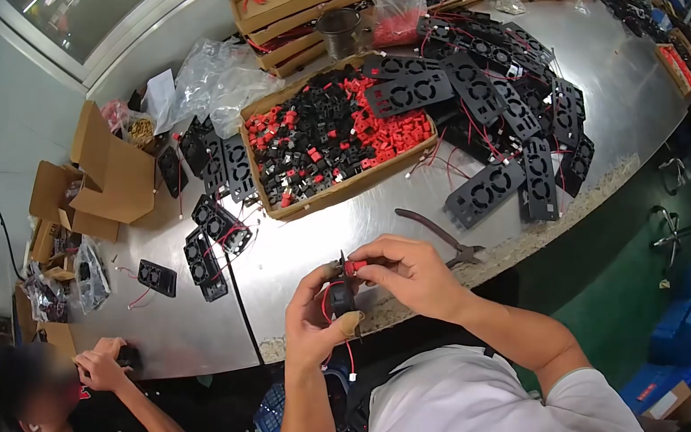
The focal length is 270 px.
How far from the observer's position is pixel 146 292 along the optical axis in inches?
18.80

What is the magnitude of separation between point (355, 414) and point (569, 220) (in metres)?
0.596

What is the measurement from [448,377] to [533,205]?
0.979 feet

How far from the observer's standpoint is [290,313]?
299mm

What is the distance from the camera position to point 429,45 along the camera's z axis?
46.2 cm

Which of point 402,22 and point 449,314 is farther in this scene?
point 402,22

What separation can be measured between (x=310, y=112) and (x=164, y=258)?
0.430 meters

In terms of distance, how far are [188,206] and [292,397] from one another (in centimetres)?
41.9

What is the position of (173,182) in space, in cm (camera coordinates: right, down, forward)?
(-37.7, -7.0, 50.9)

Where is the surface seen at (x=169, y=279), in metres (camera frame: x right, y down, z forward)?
(-0.367, 0.136, 0.470)

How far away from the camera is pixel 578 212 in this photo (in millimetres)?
348

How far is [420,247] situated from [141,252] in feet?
2.009

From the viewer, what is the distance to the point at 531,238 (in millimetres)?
361

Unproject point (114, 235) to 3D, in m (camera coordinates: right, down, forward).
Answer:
(-0.637, 0.060, 0.548)

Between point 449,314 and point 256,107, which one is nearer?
point 449,314

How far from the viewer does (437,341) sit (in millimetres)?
510

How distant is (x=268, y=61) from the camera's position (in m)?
0.486

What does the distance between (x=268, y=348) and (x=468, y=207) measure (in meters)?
0.395

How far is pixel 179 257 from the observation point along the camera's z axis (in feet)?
1.579

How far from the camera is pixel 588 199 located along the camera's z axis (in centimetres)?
34.6
